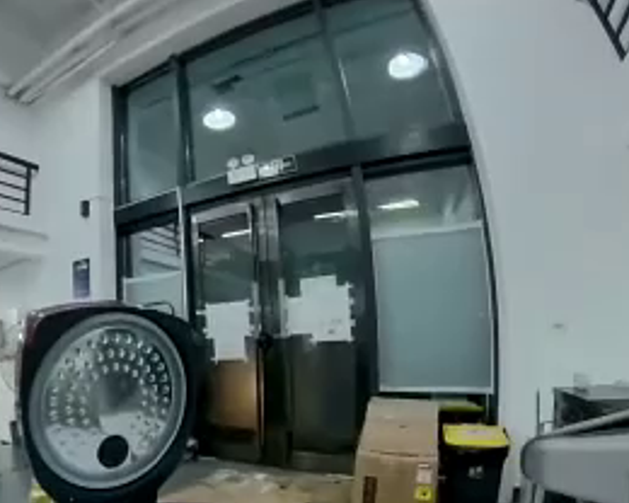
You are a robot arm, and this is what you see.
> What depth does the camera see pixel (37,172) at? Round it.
399 centimetres
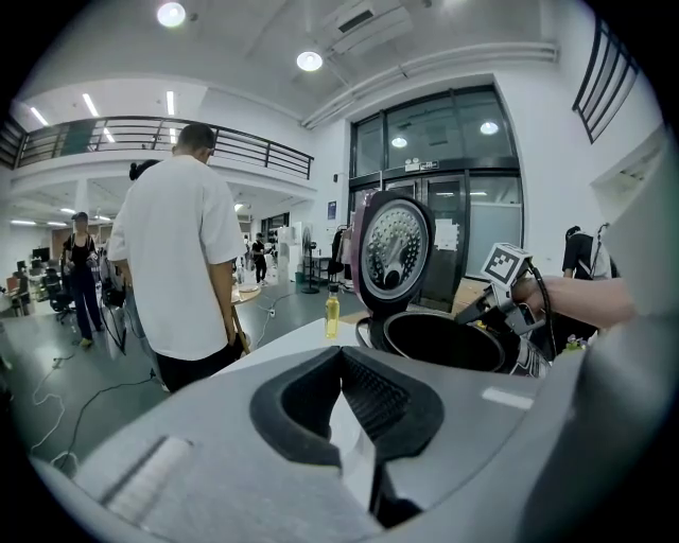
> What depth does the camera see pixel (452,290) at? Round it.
248 centimetres
